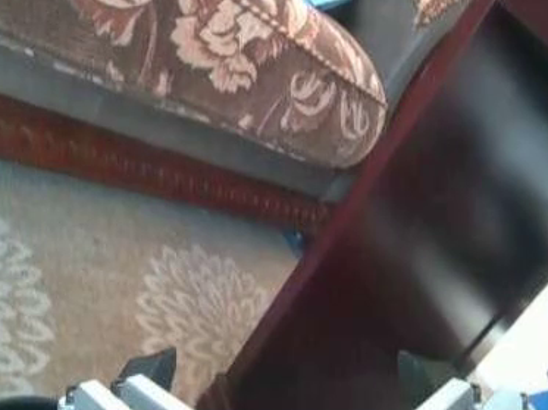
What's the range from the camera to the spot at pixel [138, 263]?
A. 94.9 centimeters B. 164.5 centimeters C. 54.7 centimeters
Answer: A
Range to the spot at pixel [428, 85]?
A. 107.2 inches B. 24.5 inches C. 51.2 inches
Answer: B
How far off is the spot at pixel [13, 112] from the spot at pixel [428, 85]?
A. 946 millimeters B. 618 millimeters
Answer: B
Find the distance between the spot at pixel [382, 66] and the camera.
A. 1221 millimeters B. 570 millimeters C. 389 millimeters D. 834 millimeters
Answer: A
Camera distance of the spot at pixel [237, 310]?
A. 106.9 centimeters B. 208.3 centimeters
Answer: A
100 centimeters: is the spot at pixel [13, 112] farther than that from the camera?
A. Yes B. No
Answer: B
